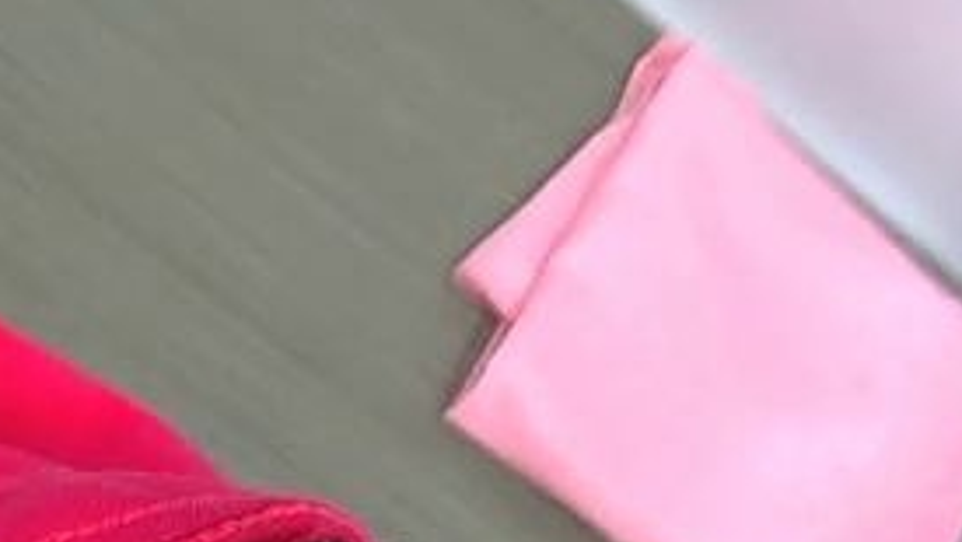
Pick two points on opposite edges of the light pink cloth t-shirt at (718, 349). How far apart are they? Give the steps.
Actual size ≈ 24.7 cm
Opposite edges: (529, 201), (958, 538)
Apparent size = √((958 - 529)² + (538 - 201)²) = 546 px
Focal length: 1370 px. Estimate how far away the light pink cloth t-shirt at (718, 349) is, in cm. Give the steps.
Distance = focal length · actual size / apparent size = 1370 · 24.7 / 546 = 62.0 cm
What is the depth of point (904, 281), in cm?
64.4
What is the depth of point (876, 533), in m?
0.601
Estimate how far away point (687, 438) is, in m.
0.580
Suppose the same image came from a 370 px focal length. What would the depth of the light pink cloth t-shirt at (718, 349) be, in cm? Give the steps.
Distance = focal length · actual size / apparent size = 370 · 24.7 / 546 = 16.7 cm
